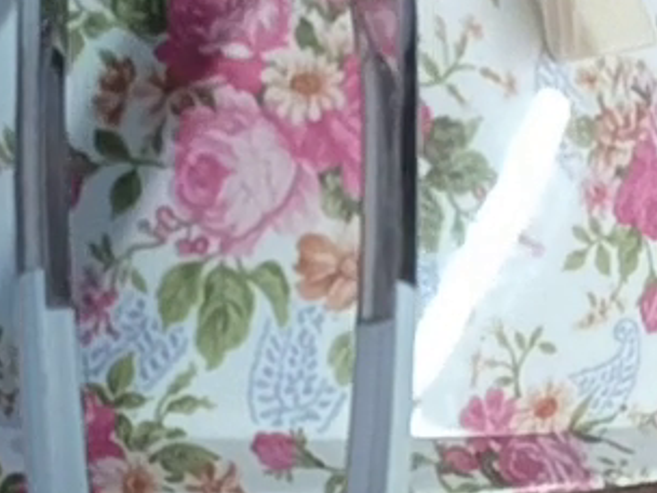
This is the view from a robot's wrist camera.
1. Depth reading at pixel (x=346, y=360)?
That's 16.0 cm.
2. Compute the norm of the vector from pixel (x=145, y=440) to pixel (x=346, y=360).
Roughly 4.7 cm in a straight line.
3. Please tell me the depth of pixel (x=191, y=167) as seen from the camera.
It's roughly 14.7 cm from the lens.
